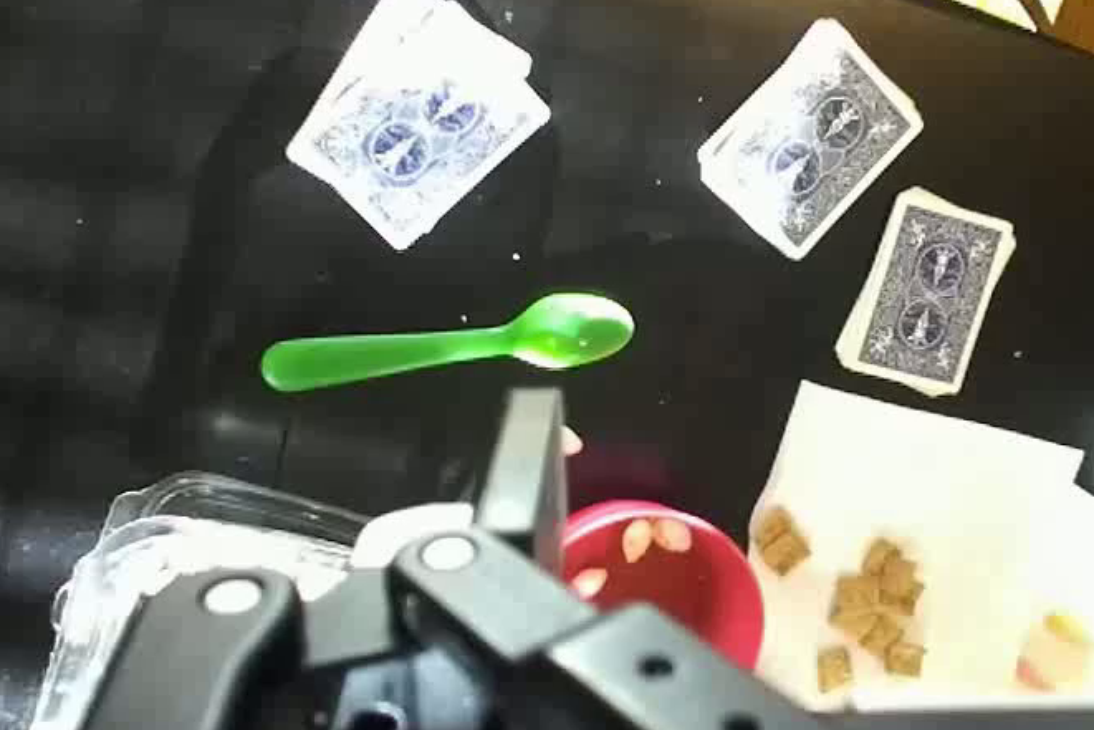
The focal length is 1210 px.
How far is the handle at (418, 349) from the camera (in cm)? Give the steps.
Real size ≈ 10.5 cm
Edge pixels: (261, 369), (508, 338)
Size in pixels = √((508 − 261)² + (369 − 338)²) = 249 px
Depth = focal length × real size / size in pixels = 1210 × 10.5 / 249 = 51.0 cm
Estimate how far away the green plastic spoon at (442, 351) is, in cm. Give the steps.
Real size ≈ 16.0 cm
Edge pixels: (265, 382), (630, 319)
Size in pixels = √((630 − 265)² + (382 − 319)²) = 370 px
Depth = focal length × real size / size in pixels = 1210 × 16.0 / 370 = 52.3 cm
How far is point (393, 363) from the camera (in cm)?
52.9
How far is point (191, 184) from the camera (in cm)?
49.7
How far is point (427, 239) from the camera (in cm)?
52.4
